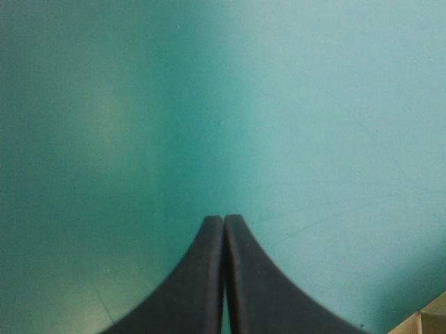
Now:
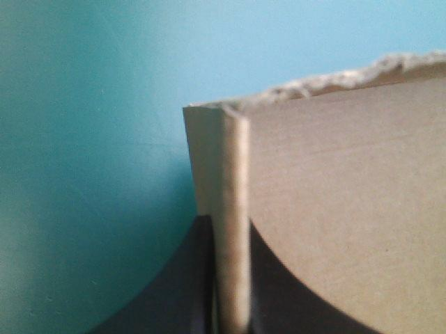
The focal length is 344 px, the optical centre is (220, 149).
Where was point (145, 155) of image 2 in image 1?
[417, 203]
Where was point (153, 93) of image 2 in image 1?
[410, 152]
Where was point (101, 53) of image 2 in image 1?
[362, 128]
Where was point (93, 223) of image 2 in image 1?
[392, 263]
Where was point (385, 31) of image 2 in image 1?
out of view
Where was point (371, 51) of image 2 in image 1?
out of view
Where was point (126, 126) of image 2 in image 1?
[396, 181]
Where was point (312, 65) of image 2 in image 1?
out of view
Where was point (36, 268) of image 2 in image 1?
[358, 302]
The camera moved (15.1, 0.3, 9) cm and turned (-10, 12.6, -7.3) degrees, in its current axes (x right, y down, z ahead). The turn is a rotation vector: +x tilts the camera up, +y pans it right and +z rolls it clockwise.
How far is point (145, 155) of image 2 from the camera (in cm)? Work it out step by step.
Match in image 1: (417, 203)
Lens distortion: small
With the camera's turn undone = (417, 203) rotated by (10, -12.6, 7.3) degrees = (321, 158)
Parallax in x = 321 − 145 = 176 px
Pixels from centre = 321 − 220 = 101 px
Depth = (focal length × move right − pixels from centre × move ahead) ÷ parallax = (344 × 15.1 − 101 × 9) ÷ 176 = (5194.4 − 909) ÷ 176 = 4285.4 ÷ 176 = 24.3 cm
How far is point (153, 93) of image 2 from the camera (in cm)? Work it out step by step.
Match in image 1: (410, 152)
Lens distortion: small
With the camera's turn undone = (410, 152) rotated by (10, -12.6, 7.3) degrees = (324, 112)
Parallax in x = 324 − 153 = 171 px
Pixels from centre = 324 − 220 = 104 px
Depth = (focal length × move right − pixels from centre × move ahead) ÷ parallax = (344 × 15.1 − 104 × 9) ÷ 171 = (5194.4 − 936) ÷ 171 = 4258.4 ÷ 171 = 24.9 cm
